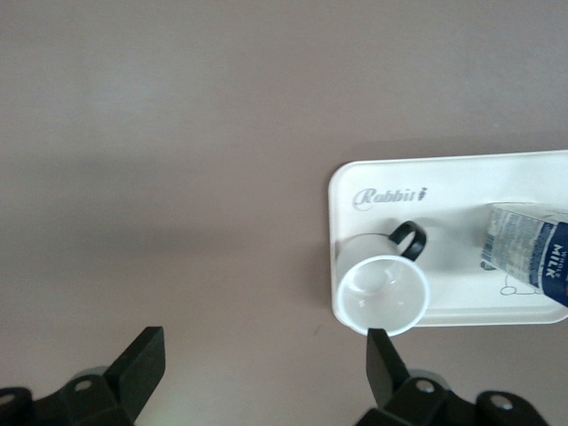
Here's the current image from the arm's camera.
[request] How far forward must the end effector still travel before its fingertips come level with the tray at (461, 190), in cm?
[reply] 25.0 centimeters
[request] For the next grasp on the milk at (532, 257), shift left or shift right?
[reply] right
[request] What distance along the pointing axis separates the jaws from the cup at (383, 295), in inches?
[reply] 10.8 inches
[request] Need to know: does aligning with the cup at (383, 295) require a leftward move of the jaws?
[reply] no
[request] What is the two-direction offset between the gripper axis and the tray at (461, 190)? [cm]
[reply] right: 21.8 centimeters and up: 7.2 centimeters
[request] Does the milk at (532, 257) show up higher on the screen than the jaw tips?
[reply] yes
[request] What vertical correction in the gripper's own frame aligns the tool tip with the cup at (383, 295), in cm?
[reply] down: 6.4 centimeters
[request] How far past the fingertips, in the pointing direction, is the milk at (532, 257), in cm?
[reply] 16.1 centimeters
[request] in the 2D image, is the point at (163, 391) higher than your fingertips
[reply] no
